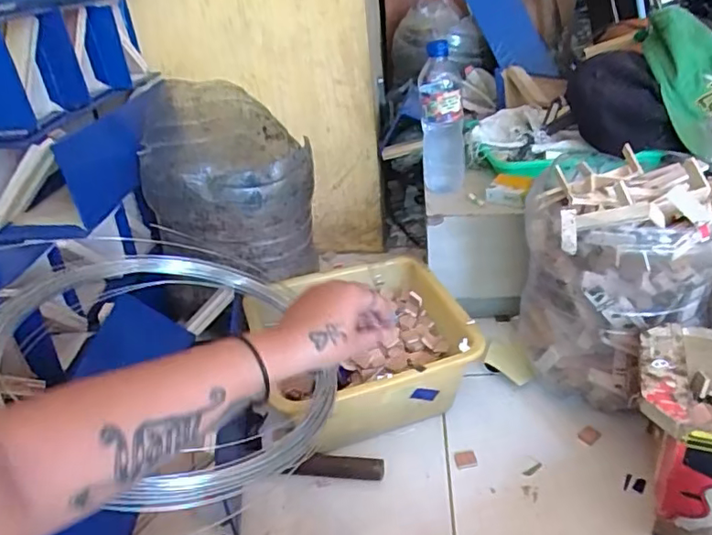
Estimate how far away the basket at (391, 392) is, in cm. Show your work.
Edge pixels: (269, 404), (482, 333)
Physical size ~ 31.5 cm
Size in pixels = sqrt((482 - 269)**2 + (404 - 333)**2) = 225 px
Focal length ~ 560 px
Depth = focal length * physical size / size in pixels = 560 * 31.5 / 225 = 78.4 cm
